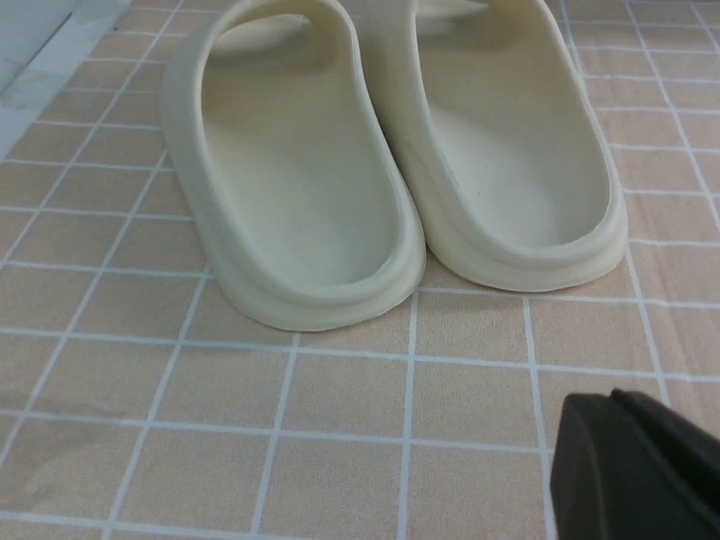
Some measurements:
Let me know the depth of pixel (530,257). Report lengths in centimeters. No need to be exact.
That's 28 cm.
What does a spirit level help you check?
Whether a surface is level or plumb
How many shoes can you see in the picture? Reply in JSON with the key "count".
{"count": 2}
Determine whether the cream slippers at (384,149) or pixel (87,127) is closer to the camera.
The cream slippers at (384,149) sits closer.
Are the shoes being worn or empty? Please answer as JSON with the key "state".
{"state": "empty"}
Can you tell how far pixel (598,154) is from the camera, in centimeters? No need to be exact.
31 cm.
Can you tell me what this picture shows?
A pair of empty cream slip-on shoes sits side by side on a tan tiled surface with pale grout lines, with a dark gripper tip at the lower right.
